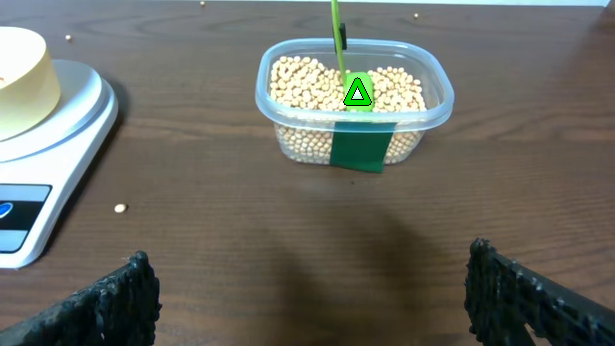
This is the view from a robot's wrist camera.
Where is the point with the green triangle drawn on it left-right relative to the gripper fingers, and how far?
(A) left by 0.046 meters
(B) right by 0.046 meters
B

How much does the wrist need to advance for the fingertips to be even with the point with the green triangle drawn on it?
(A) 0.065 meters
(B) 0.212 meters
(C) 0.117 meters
B

